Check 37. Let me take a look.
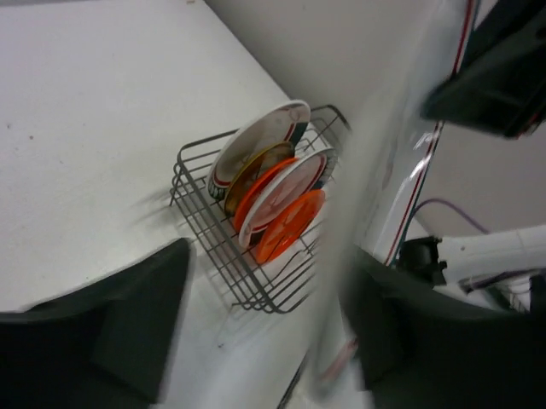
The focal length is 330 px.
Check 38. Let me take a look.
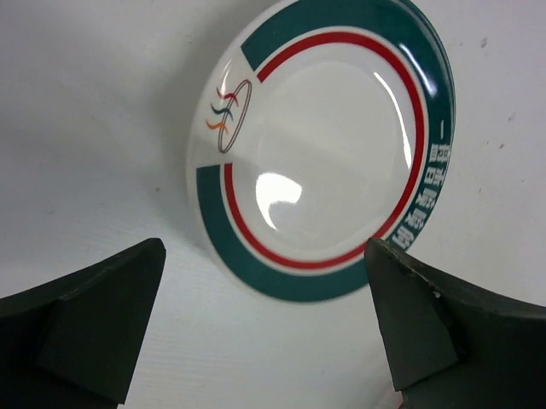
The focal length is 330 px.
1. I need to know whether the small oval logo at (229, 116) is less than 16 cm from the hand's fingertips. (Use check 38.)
Yes.
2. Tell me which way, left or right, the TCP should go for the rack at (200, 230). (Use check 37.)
From what I can see, left.
